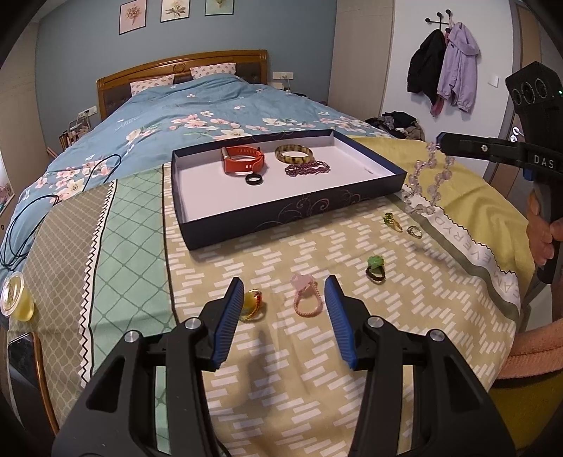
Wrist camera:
measured depth of the spot at pixel <187, 59> ... 1471 mm
measured depth of the spot at pixel <224, 254> ... 184 mm
measured depth of the spot at pixel <300, 45> ... 1814 mm
